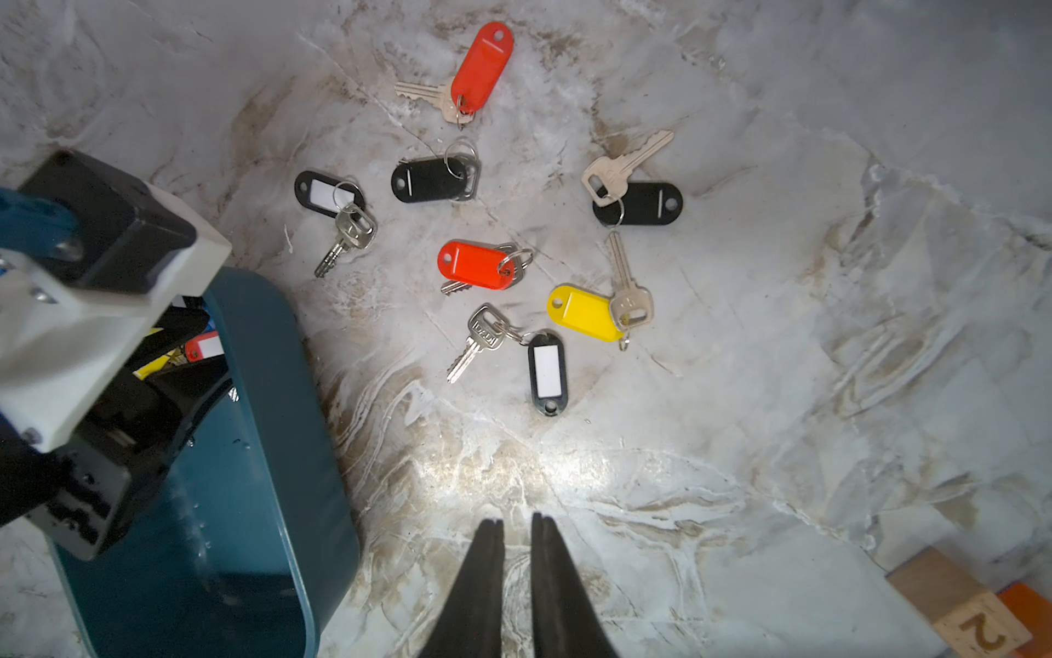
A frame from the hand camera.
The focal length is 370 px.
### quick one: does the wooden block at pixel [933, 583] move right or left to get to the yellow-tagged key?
Left.

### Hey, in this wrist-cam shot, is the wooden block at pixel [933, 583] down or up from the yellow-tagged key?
Down.

